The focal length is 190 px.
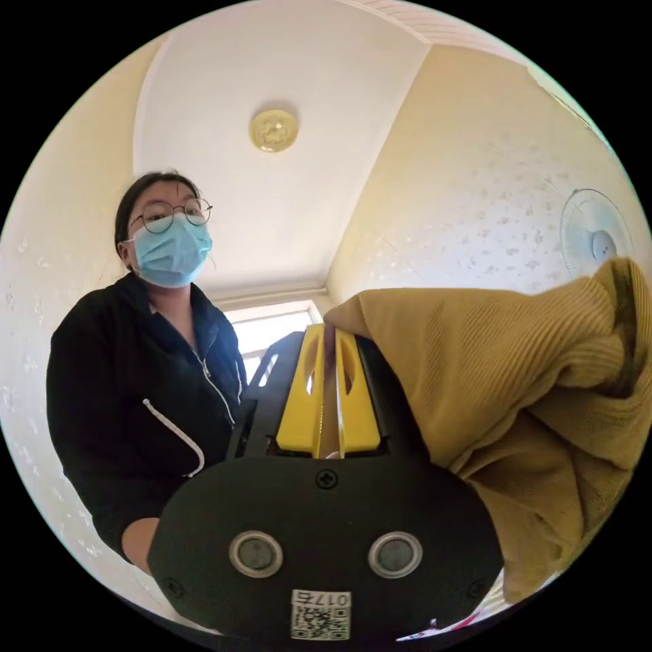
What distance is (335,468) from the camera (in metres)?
0.048

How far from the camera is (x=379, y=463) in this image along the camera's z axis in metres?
0.048

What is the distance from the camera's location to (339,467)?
0.157ft

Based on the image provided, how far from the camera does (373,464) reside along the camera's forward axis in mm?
48
